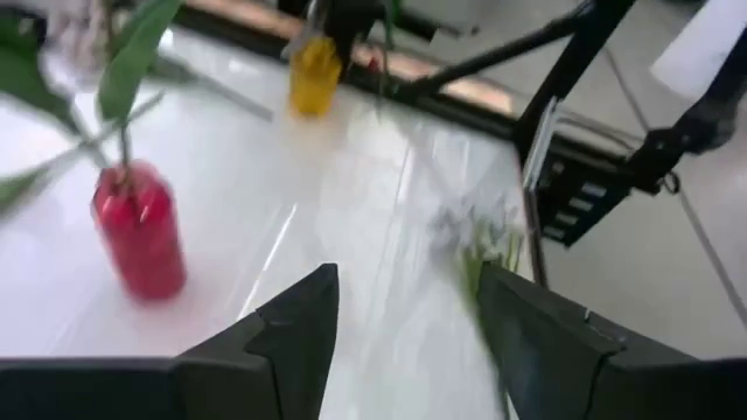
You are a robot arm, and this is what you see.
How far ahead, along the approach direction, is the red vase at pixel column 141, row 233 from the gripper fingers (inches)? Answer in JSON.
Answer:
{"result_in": 6.1}
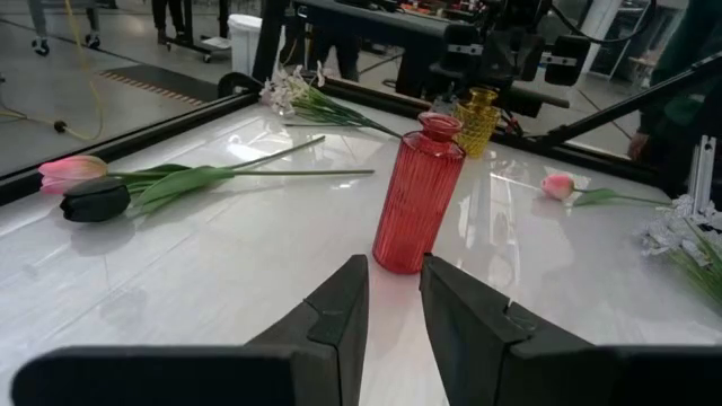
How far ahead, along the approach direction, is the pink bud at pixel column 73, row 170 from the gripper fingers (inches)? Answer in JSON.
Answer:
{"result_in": 7.6}
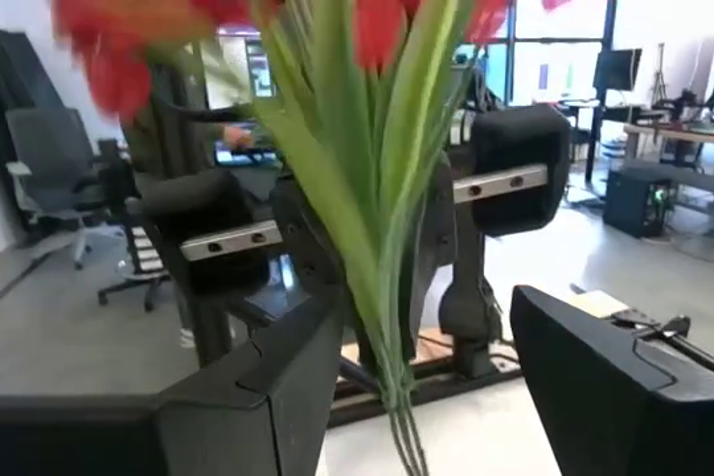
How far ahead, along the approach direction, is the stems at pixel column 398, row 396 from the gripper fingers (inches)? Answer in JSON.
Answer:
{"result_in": 0.6}
